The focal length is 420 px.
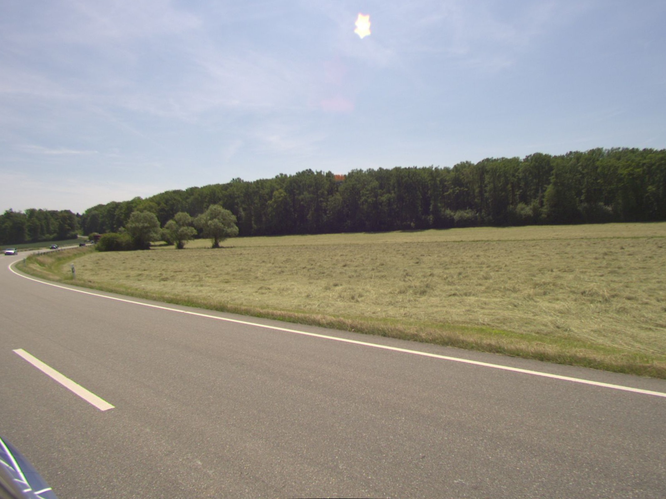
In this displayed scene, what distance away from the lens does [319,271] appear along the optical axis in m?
32.5

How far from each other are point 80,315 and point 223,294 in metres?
12.1

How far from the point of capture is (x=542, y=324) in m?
10.3

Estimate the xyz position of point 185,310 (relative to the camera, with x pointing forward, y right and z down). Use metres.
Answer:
(11.27, -3.97, 1.60)

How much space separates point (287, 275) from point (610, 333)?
24.6 m

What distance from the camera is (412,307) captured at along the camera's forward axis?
1470 centimetres

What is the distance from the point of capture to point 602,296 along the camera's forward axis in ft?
48.7

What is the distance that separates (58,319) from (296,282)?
17159mm

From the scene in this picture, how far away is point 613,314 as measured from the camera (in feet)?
37.8

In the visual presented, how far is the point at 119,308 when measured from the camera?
39.4ft

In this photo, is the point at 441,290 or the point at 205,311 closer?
the point at 205,311

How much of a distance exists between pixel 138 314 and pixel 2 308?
5281 millimetres

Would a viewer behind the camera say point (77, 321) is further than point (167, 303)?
No

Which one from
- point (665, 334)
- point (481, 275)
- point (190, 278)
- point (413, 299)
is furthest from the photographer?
point (190, 278)

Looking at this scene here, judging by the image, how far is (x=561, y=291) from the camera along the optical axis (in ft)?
52.0

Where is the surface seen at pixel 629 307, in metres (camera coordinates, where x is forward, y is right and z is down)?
(11.94, 8.61, 1.65)

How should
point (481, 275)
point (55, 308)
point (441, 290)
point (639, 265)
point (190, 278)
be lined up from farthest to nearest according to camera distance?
1. point (190, 278)
2. point (639, 265)
3. point (481, 275)
4. point (441, 290)
5. point (55, 308)

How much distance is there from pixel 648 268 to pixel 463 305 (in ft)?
57.8

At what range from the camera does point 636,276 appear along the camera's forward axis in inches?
826

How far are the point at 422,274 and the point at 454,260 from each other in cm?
1333

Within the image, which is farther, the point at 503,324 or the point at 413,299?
the point at 413,299

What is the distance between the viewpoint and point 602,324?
1046cm

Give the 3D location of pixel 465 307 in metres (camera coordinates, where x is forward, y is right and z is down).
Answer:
(13.71, 4.39, 1.86)
